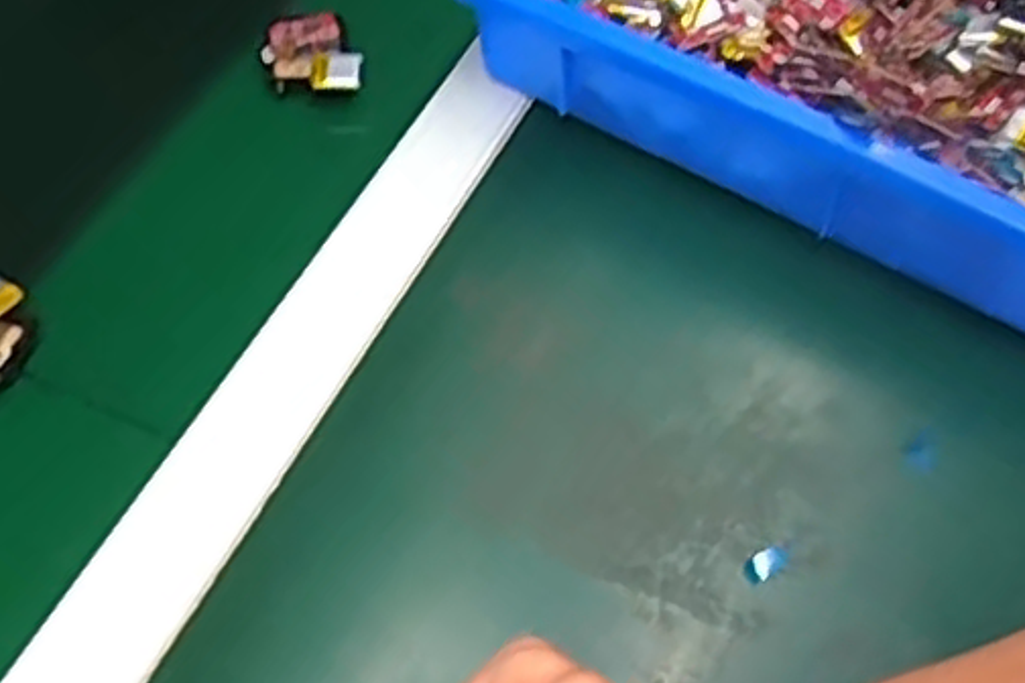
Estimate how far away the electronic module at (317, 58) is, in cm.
51.7
